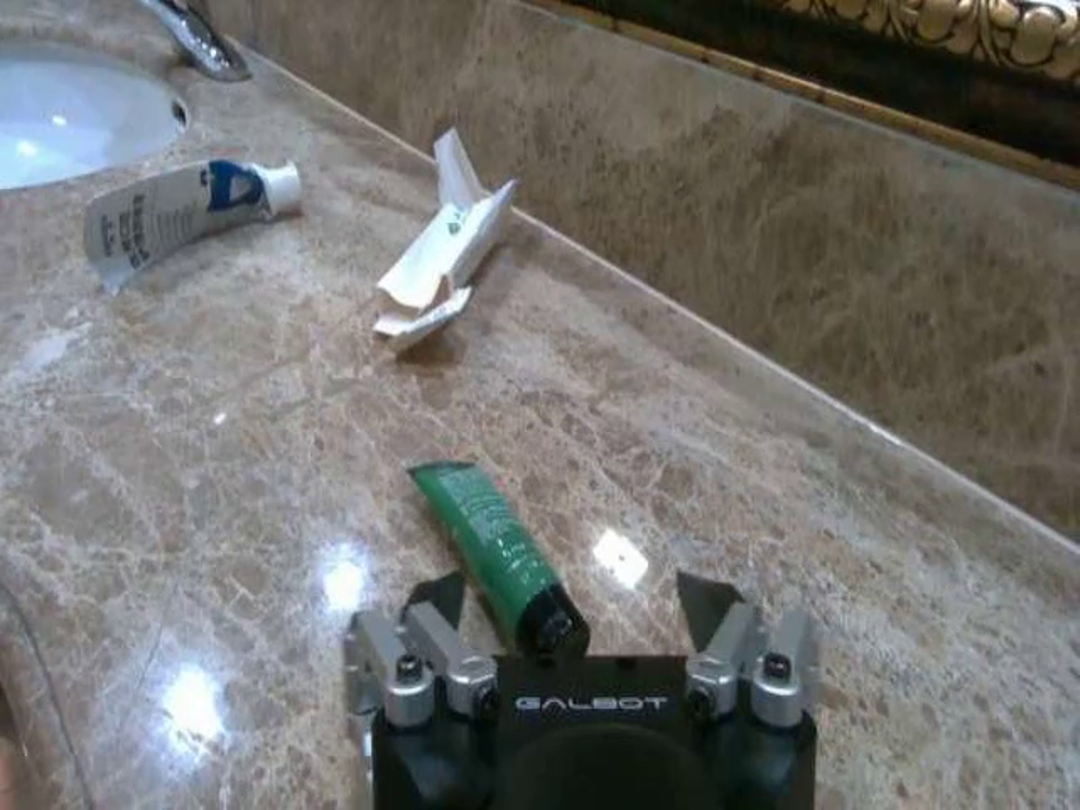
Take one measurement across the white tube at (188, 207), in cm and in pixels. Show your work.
Physical size ~ 14.7 cm
Endpoints: (85, 250), (294, 164)
Size in the image = sqrt((294 - 85)**2 + (250 - 164)**2) = 226 px
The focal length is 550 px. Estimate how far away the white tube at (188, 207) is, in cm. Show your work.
Depth = focal length * physical size / size in the image = 550 * 14.7 / 226 = 35.8 cm
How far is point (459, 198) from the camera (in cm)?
42.6
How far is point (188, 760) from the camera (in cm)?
17.9
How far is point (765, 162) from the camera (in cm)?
34.0
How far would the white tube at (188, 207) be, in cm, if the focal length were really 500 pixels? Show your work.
Depth = focal length * physical size / size in the image = 500 * 14.7 / 226 = 32.5 cm
